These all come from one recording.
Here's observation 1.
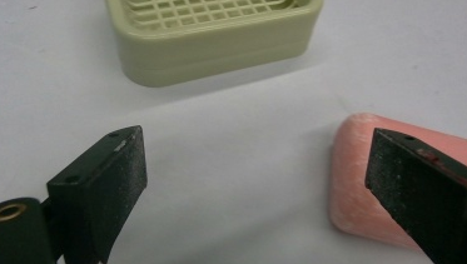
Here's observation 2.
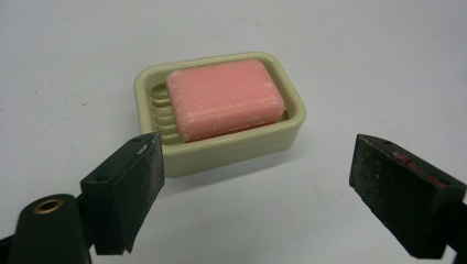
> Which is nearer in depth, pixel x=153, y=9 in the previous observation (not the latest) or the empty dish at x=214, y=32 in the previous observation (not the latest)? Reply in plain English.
Going with the empty dish at x=214, y=32 in the previous observation (not the latest).
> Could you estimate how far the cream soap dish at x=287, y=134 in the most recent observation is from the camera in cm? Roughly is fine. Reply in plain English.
Depth: 18 centimetres.
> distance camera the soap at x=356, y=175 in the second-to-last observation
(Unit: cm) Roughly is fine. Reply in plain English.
It's 11 centimetres away.
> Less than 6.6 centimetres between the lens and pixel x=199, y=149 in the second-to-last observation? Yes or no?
no
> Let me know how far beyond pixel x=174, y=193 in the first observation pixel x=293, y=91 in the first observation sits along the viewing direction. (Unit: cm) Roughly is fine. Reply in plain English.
Approximately 4 centimetres.
